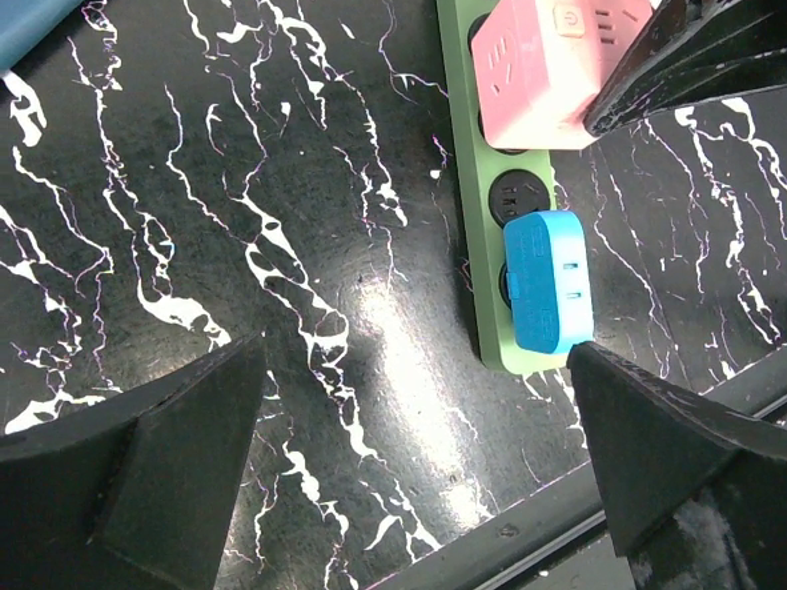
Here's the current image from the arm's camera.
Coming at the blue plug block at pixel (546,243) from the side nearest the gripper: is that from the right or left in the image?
Left.

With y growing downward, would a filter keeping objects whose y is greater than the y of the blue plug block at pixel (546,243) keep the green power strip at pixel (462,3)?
No.

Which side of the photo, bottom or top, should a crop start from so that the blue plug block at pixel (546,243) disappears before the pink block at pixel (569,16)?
Bottom.

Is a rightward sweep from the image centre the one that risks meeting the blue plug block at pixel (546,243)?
Yes.

